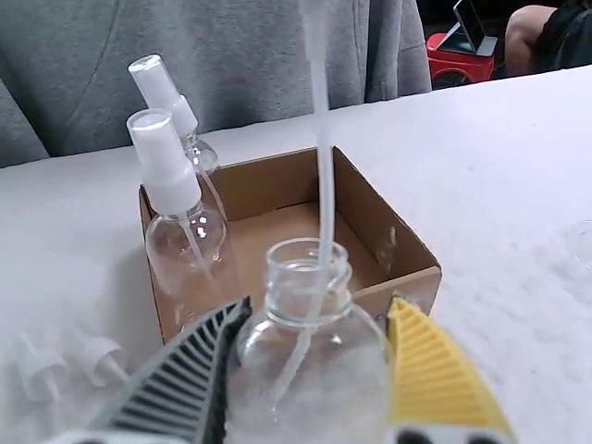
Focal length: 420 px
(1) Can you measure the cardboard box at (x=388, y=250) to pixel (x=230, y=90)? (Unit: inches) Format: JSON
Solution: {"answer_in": 11.5}
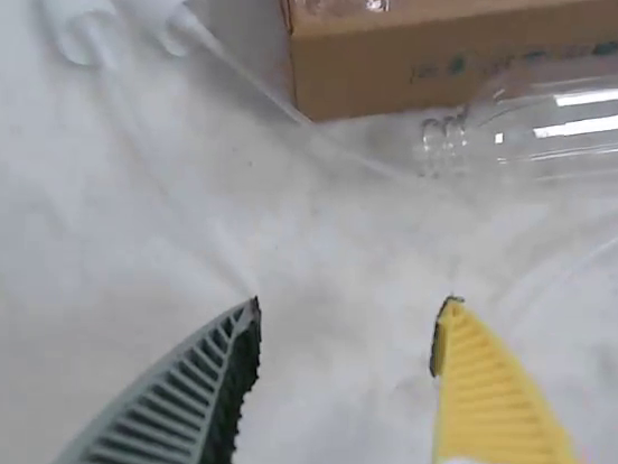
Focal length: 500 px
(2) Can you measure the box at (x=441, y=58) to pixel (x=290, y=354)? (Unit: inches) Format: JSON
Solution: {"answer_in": 4.2}
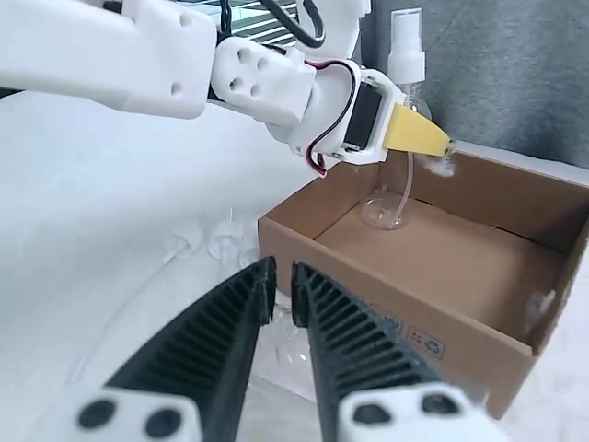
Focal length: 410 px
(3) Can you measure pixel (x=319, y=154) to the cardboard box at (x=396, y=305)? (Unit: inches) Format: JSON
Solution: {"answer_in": 3.6}
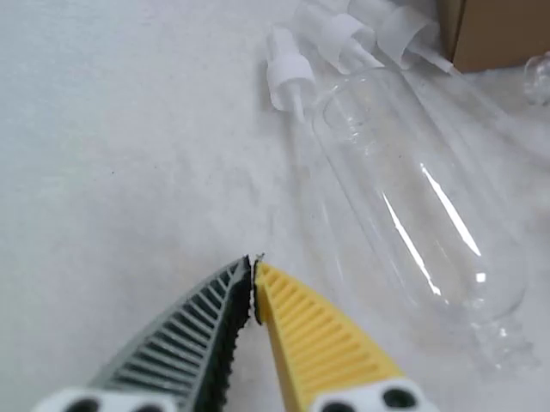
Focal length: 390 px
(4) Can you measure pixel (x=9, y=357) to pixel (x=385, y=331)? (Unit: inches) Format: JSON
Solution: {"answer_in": 7.4}
